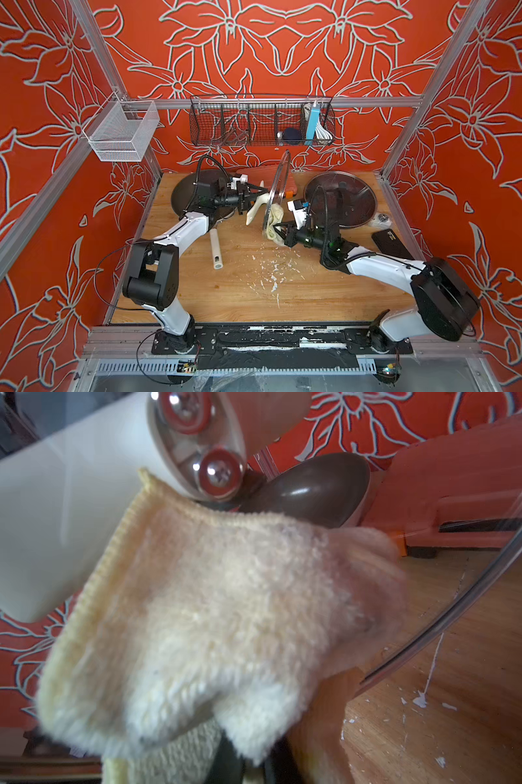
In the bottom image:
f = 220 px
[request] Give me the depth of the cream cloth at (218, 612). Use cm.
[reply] 5.7 centimetres.
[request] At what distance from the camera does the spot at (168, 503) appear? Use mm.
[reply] 67 millimetres.
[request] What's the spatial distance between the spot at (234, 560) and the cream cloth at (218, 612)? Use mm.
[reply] 15 millimetres.
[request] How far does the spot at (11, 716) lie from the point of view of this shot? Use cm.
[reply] 52.3 centimetres.
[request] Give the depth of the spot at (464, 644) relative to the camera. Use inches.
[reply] 8.9 inches.
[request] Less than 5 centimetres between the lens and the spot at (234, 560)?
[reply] No.
